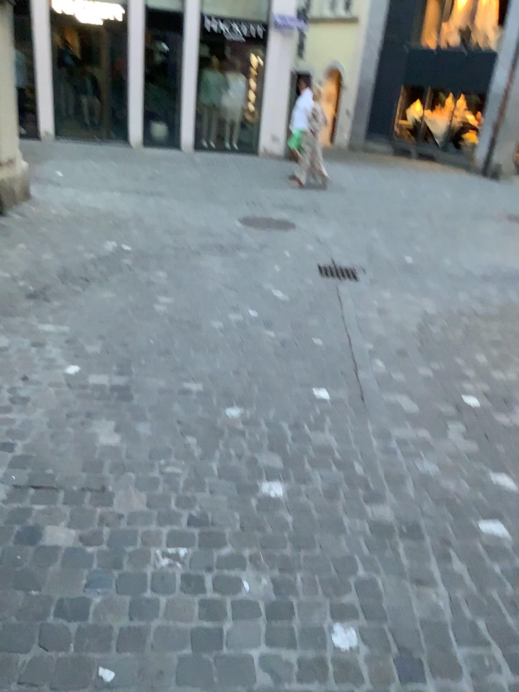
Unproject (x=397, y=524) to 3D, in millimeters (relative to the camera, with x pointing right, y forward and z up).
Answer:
(526, 2168, -704)

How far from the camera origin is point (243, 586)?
5.88 ft

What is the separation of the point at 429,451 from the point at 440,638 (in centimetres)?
112

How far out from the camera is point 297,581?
1842 mm

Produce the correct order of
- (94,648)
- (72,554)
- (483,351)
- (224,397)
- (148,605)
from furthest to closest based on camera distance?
(483,351)
(224,397)
(72,554)
(148,605)
(94,648)

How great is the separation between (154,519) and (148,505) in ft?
0.26

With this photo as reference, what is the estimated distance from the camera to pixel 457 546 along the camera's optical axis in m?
2.08

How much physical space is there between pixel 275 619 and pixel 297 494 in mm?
635

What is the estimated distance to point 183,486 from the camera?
2.24 meters

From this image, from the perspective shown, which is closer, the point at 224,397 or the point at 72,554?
the point at 72,554

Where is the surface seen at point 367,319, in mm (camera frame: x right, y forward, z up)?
(876, 4598, 156)

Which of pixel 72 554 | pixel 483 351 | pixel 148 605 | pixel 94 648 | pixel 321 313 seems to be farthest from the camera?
pixel 321 313

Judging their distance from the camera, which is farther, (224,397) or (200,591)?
(224,397)

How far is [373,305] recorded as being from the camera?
4945mm

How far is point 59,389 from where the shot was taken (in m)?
2.90

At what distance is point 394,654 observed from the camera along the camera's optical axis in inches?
64.0

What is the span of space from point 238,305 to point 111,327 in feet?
3.62

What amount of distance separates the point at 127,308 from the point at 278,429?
192 centimetres

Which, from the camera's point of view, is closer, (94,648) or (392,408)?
(94,648)

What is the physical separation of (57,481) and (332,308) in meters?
3.02

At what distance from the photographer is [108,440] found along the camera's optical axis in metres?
2.49

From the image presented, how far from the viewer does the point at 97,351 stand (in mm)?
3424

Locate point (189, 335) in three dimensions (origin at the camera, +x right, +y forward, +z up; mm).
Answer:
(-465, 3846, 22)
